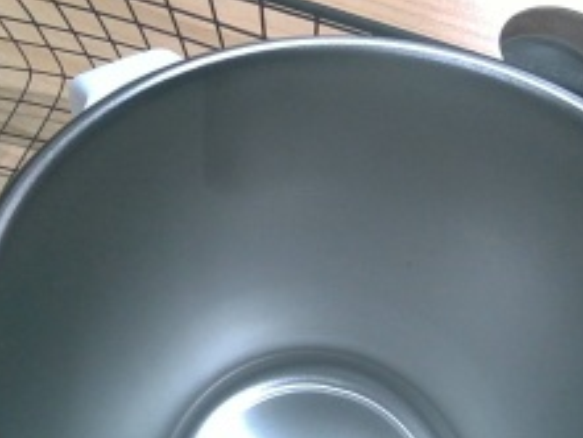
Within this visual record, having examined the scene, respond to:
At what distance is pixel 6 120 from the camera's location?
0.201 m

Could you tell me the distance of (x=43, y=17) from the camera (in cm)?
22.6

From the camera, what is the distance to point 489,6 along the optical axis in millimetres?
237

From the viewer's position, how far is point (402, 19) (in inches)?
9.17

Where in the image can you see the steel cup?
(386, 299)

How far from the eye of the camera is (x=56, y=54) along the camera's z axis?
216 millimetres
